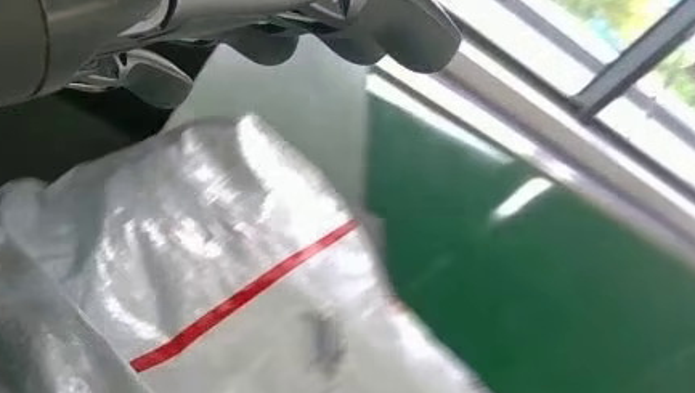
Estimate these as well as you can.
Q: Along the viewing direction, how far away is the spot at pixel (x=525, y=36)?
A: 3.22 meters
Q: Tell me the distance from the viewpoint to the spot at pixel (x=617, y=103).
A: 3.37 meters
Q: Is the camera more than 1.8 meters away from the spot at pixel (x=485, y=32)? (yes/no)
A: yes
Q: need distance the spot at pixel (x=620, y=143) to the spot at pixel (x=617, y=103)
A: 0.21 meters
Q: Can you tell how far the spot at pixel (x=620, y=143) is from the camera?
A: 3.47 meters
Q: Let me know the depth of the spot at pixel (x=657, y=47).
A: 3.11 meters
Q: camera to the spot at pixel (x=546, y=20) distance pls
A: 3.15 meters
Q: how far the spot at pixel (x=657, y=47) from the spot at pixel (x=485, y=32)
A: 0.71 meters
